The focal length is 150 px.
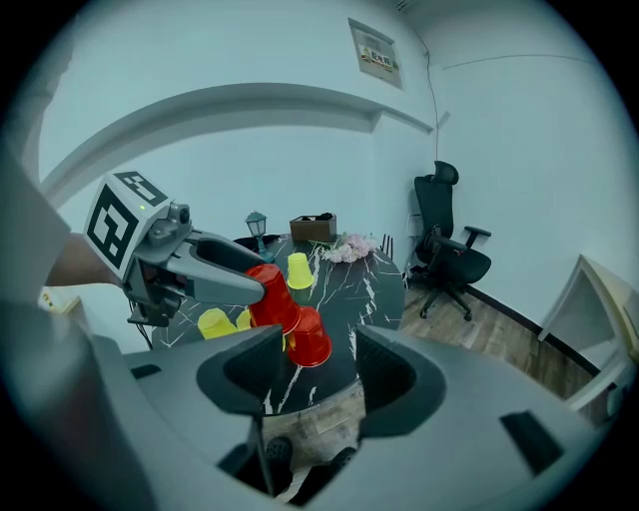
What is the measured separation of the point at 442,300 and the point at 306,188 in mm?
1466

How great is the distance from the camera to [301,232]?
706 millimetres

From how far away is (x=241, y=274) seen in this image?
0.466ft

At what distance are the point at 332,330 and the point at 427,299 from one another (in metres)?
1.30

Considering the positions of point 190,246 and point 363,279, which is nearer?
point 190,246

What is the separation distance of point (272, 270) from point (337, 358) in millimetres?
177

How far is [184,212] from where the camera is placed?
5.18 inches

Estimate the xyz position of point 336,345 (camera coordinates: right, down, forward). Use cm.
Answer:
(3.1, 15.8, 23.4)

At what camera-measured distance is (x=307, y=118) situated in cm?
69.1

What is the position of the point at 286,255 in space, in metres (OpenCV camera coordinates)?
(-0.129, 0.007, 0.584)

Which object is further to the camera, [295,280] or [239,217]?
[239,217]

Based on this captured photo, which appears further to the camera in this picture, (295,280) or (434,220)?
(434,220)

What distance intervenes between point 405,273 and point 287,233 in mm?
1224

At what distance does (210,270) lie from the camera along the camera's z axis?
0.390 feet

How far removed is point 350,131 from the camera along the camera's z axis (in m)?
0.82

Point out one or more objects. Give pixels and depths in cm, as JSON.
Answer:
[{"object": "held red cup", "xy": [267, 294], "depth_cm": 15.7}]

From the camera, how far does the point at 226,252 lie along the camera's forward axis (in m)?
0.18

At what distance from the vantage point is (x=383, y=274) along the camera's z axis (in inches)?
16.02
